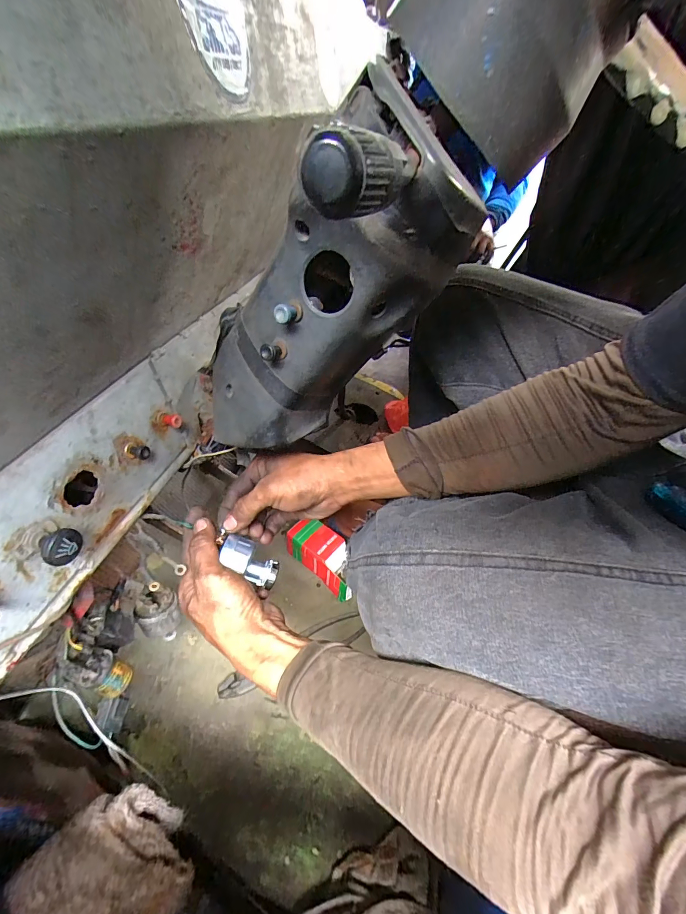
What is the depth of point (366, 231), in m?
0.23
